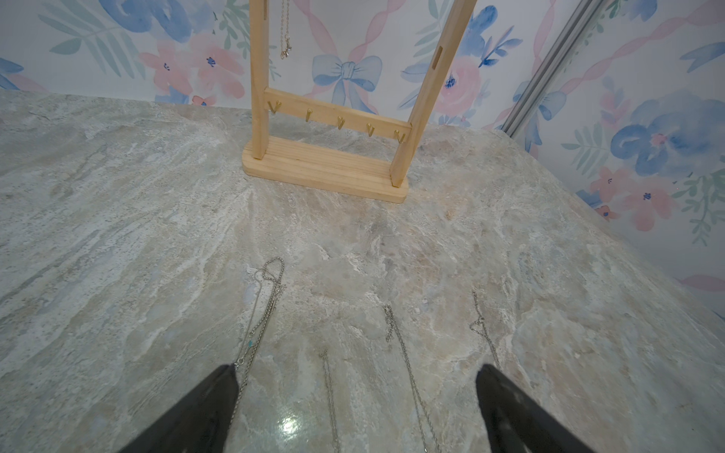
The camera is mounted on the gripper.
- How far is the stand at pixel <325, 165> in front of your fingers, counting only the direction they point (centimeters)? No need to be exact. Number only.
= 33
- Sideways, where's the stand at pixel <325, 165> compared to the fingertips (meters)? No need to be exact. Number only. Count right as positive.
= -0.05
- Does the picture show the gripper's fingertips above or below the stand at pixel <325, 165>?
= below
